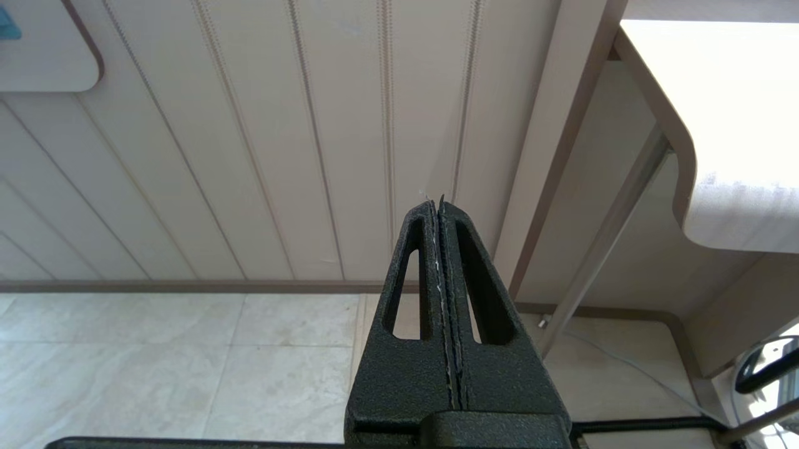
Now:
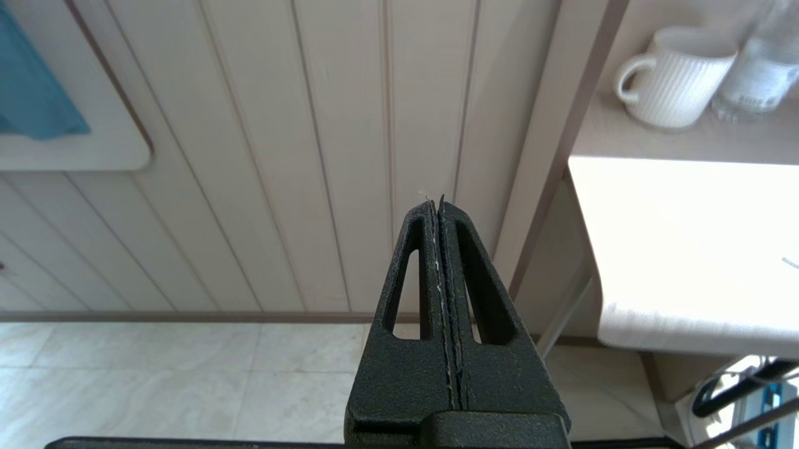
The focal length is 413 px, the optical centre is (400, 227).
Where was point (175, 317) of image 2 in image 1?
[148, 286]
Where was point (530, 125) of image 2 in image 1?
[558, 24]
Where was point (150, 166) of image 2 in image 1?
[100, 85]
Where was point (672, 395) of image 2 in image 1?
[708, 370]
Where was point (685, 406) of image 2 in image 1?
[725, 381]
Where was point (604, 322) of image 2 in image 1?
[695, 204]
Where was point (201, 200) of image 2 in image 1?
[167, 135]
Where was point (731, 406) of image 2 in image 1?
[776, 383]
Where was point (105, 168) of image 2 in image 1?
[48, 90]
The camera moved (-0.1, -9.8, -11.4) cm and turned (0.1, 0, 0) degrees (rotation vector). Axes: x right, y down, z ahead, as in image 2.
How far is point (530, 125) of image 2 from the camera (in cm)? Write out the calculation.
Match in image 1: (558, 24)
Lens distortion: small
Corrected for the turn = (558, 24) rotated by (-0.1, 0, 0) degrees = (558, 25)
Shift in y = 25 - 125 = -100 px
Pixels from centre = 25 - 227 = -202 px
Depth = (focal length * move down - pixels from centre * move ahead) / shift = (413 * (-9.8) - (-202) * (-11.4)) / (-100) = (-4047.4 - 2302.8) / (-100) = -6350.2 / (-100) = 63.5 cm
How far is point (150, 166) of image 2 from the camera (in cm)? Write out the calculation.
Match in image 1: (100, 85)
Lens distortion: small
Corrected for the turn = (100, 85) rotated by (-0.1, 0, 0) degrees = (100, 86)
Shift in y = 86 - 166 = -80 px
Pixels from centre = 86 - 227 = -141 px
Depth = (focal length * move down - pixels from centre * move ahead) / shift = (413 * (-9.8) - (-141) * (-11.4)) / (-80) = (-4047.4 - 1607.4) / (-80) = -5654.8 / (-80) = 70.7 cm
